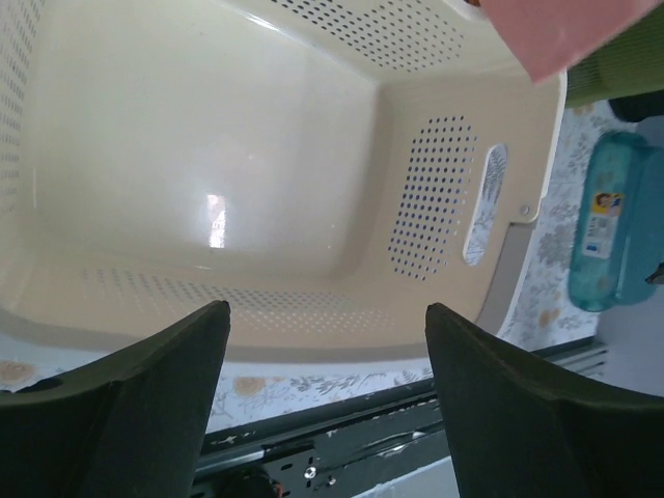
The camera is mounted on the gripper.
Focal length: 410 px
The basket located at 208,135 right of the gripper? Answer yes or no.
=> no
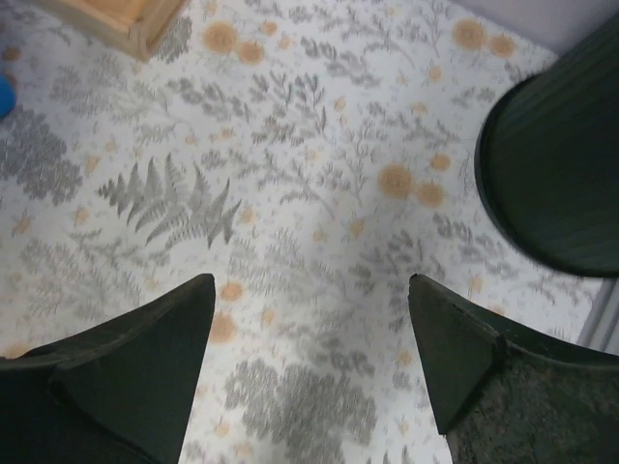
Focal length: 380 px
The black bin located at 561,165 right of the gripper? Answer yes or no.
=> yes
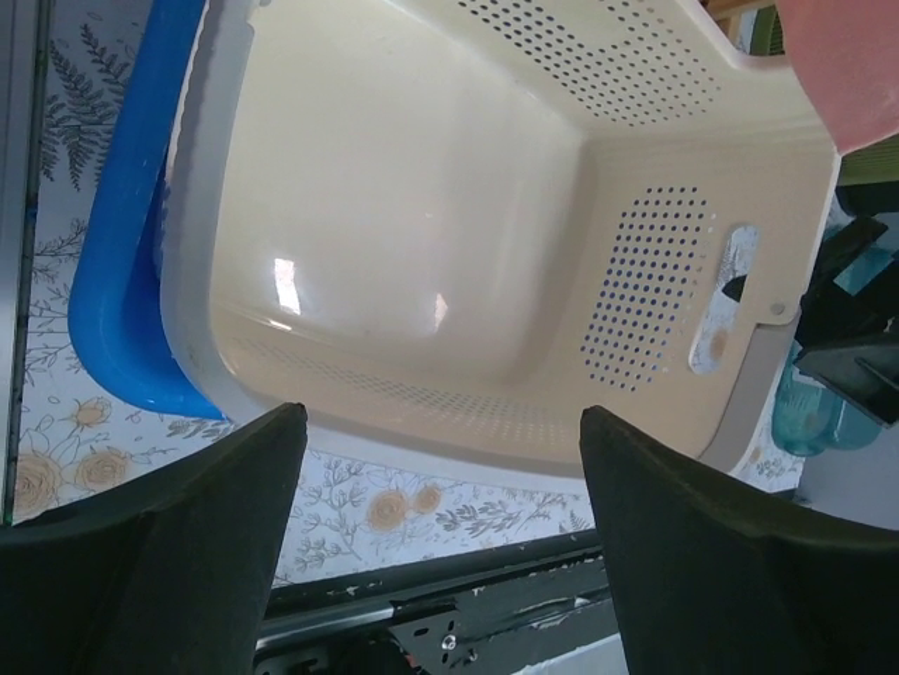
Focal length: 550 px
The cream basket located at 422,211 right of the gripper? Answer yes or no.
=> no
